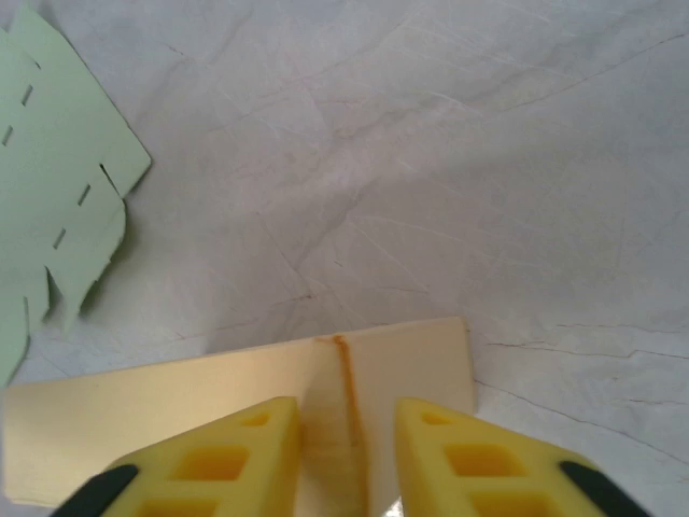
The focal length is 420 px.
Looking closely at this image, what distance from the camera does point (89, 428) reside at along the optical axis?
0.421 feet

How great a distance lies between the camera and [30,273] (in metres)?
0.352

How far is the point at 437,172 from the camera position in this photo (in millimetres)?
188

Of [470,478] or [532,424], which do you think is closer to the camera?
[470,478]

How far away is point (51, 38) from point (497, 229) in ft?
1.344

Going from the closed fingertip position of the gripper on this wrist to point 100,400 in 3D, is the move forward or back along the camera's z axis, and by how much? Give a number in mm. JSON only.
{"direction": "forward", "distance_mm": 34}

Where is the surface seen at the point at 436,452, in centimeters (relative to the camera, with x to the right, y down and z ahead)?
(1.5, 3.0, 6.6)

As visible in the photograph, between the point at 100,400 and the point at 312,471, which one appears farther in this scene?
the point at 100,400

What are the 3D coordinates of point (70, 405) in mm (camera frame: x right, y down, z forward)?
(-86, 47, 134)

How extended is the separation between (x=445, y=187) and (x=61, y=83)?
1.131 feet

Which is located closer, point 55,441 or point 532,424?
point 55,441

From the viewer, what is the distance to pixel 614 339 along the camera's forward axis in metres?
0.151

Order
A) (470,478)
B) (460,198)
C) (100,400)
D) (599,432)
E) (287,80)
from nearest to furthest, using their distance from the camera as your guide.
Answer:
(470,478)
(100,400)
(599,432)
(460,198)
(287,80)

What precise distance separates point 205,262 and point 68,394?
127 mm

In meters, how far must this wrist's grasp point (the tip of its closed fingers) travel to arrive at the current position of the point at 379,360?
0.017

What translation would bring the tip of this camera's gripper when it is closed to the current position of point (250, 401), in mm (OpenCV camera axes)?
(-23, -1, 8)

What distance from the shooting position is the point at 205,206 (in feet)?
0.847

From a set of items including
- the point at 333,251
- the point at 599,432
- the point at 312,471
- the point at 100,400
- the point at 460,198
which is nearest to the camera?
the point at 312,471

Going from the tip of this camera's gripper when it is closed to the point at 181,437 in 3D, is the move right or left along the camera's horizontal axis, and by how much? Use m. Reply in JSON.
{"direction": "left", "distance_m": 0.028}

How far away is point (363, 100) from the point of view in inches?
8.24

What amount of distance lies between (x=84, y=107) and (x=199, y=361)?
12.33 inches

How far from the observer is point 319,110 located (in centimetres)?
22.2

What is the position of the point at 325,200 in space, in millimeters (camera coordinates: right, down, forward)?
(-7, -30, 216)

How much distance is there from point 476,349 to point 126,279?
0.774 ft

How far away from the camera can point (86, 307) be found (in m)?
0.312

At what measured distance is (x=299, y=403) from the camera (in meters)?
0.094

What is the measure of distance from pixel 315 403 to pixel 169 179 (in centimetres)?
22.9
